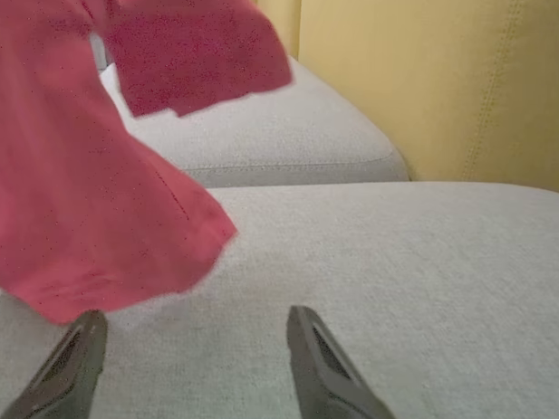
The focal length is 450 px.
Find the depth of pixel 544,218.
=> ~38.9 centimetres.
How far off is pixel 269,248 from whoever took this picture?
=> ~30.1 centimetres.
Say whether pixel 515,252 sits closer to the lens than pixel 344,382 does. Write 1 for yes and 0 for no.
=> 0
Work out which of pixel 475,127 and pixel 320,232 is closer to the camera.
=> Pixel 320,232.
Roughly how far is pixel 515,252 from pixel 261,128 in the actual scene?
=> ~39.9 centimetres.
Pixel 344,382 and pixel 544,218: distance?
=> ~36.2 centimetres.
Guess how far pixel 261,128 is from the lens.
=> ~65.2 centimetres.
